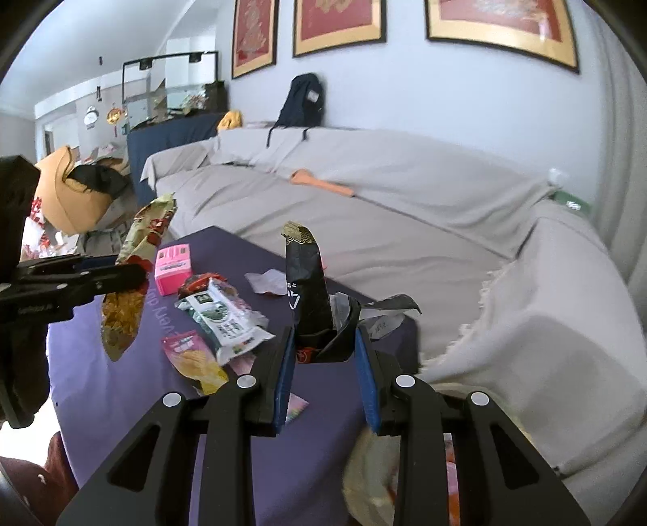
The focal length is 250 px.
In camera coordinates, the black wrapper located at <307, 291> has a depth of 0.12 m.
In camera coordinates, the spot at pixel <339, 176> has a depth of 1.07 m.
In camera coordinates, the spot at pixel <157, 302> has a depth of 0.38 m.
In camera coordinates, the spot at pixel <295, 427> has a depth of 0.23 m.
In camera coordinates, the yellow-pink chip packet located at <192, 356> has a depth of 0.28 m.
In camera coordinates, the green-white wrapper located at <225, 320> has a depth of 0.33 m.
